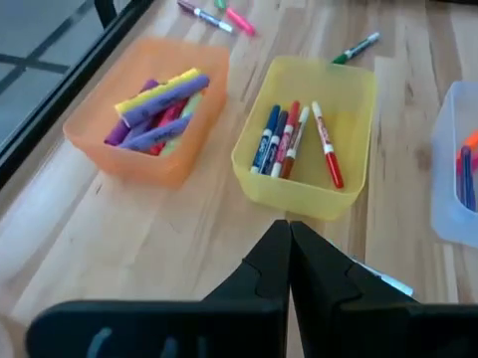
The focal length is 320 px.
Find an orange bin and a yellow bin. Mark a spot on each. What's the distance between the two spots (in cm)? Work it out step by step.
Orange bin: pixel (156, 59), depth ≈ 44.1 cm
Yellow bin: pixel (303, 80), depth ≈ 41.5 cm
Offset in the image plane ≈ 20.1 cm
Depth offset = 44.1 − 41.5 = 2.6 cm
Total distance = √(offset in the image plane² + depth offset²) = √(20.1² + 2.6²) = 20.3 cm
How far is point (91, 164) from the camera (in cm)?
38.5
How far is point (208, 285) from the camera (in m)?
0.306
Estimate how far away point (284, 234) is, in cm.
9.2
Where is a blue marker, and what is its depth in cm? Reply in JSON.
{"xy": [258, 160], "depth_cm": 37.7}
